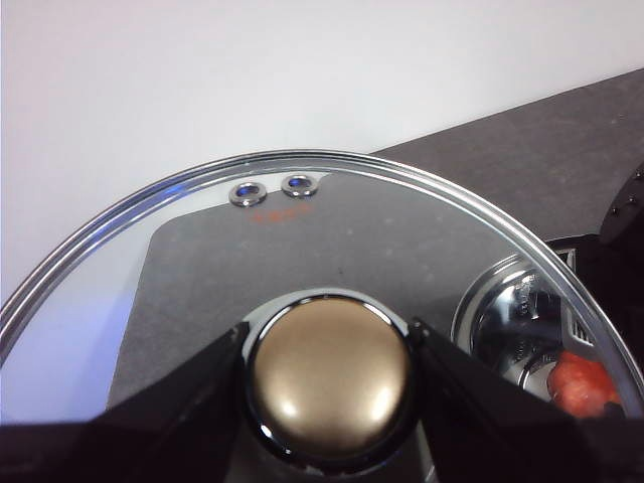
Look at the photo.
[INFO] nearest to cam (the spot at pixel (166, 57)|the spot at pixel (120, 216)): spot at pixel (120, 216)
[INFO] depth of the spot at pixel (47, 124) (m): 0.78
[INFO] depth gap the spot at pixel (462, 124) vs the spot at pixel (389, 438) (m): 0.79
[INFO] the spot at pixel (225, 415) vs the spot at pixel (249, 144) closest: spot at pixel (225, 415)
